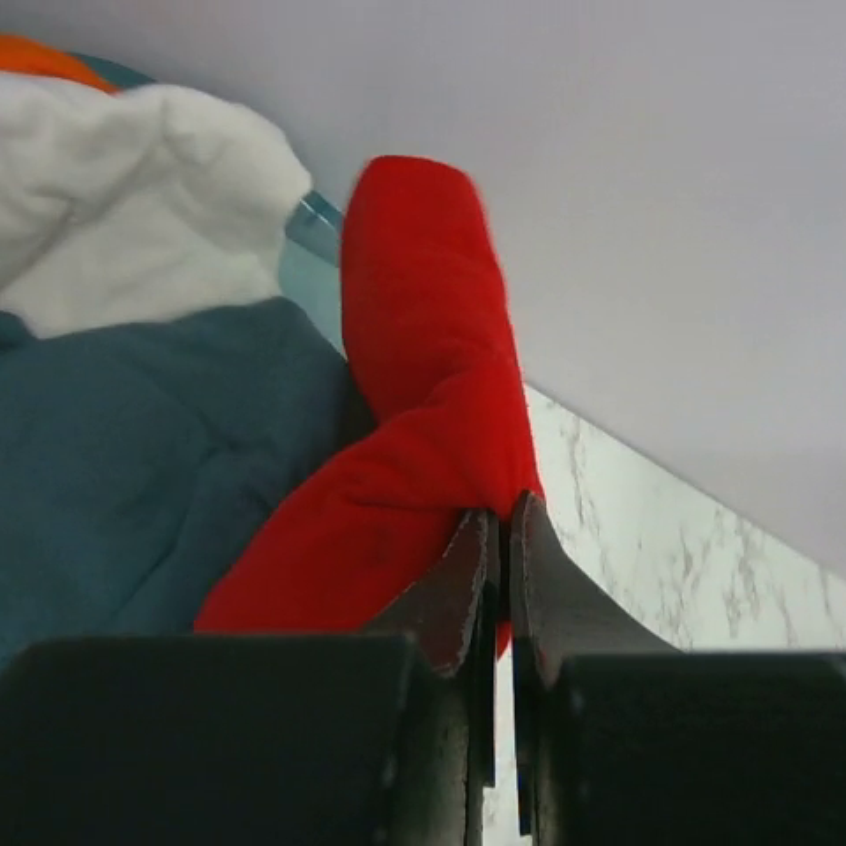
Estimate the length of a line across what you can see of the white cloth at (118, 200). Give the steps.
Actual size ≈ 12.5 cm
Endpoints: (107, 325), (128, 92)
Size in the image = √((128 - 107)² + (325 - 92)²) = 234 px
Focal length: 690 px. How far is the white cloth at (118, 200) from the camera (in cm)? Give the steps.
Distance from the camera = focal length × actual size / size in the image = 690 × 12.5 / 234 = 36.9 cm
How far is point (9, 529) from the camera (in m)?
0.324
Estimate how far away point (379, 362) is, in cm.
17.3
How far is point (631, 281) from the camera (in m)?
0.484
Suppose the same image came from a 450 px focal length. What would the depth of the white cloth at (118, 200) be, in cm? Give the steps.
Distance from the camera = focal length × actual size / size in the image = 450 × 12.5 / 234 = 24.0 cm
